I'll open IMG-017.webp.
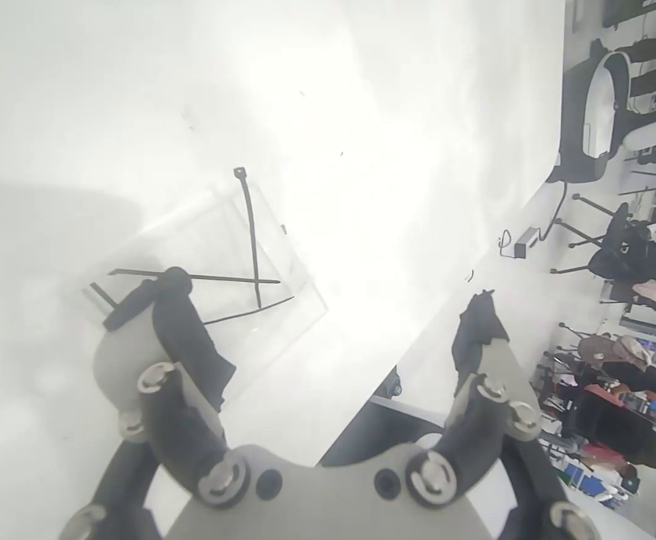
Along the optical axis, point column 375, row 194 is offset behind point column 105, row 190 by 105 mm.
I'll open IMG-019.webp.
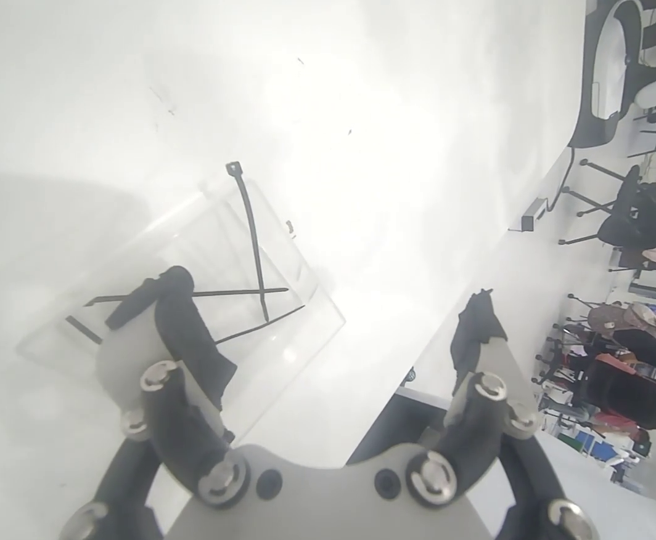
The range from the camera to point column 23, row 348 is 114 mm.
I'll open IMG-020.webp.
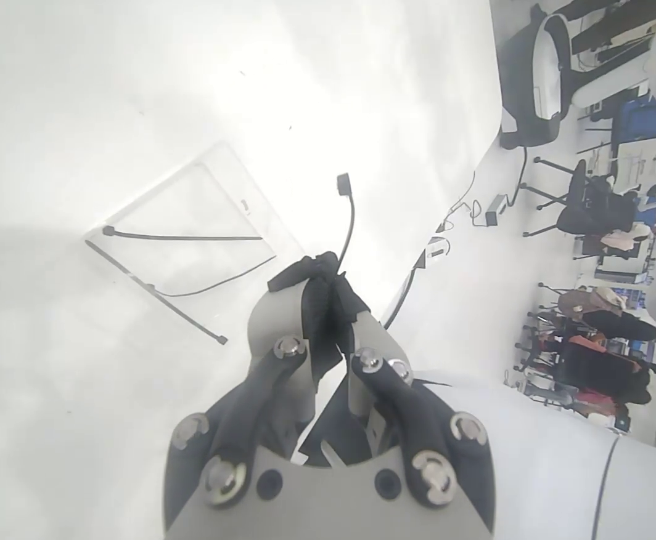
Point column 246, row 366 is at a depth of 229 mm.
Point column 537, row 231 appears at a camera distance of 2854 mm.
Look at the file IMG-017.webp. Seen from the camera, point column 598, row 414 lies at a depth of 2537 mm.
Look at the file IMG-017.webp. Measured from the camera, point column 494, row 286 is 1985 mm away.
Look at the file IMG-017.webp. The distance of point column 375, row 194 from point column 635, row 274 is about 3369 mm.
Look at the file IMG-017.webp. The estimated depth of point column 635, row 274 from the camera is 2323 mm.
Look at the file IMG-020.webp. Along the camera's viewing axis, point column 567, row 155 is 3250 mm out.
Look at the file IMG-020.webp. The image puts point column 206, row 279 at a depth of 203 mm.
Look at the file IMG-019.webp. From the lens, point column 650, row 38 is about 1793 mm away.
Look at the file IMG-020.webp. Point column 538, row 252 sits 3182 mm from the camera.
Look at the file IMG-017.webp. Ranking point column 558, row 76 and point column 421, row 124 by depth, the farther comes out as point column 558, row 76.
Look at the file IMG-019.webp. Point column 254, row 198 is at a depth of 160 mm.
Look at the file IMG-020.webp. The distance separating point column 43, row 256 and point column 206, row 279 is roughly 82 mm.
